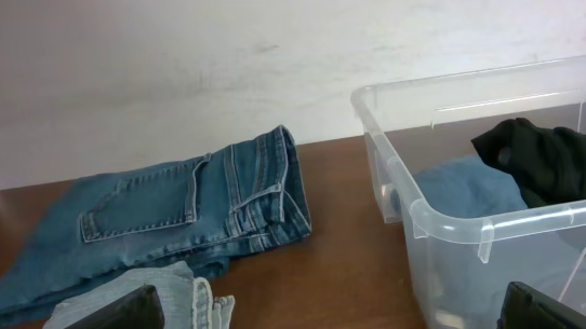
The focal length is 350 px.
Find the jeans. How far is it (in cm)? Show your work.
Location: (205, 209)
Opposite edges: (16, 262), (302, 187)
Size in pixels = √((302 − 16)² + (262 − 187)²) = 296 px
True size ≈ 31.3 cm
Distance from the camera = focal length × true size ÷ size in pixels = 350 × 31.3 ÷ 296 = 37.0 cm
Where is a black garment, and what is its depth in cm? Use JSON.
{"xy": [568, 166], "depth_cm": 34.0}
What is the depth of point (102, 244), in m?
0.374
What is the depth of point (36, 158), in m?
0.593
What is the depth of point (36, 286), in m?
0.338
